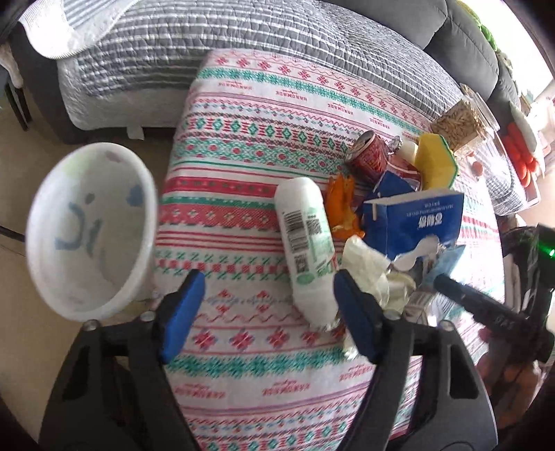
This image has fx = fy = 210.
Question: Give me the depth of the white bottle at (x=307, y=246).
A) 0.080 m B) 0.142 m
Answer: B

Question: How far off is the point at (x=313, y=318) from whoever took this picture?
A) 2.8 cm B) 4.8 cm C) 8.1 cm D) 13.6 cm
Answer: D

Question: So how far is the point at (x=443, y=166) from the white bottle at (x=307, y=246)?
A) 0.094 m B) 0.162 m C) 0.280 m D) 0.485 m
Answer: B

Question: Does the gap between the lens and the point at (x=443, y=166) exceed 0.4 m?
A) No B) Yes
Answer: A

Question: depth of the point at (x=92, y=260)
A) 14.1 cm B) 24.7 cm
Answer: B

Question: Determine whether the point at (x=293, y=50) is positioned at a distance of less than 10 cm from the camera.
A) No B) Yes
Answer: A

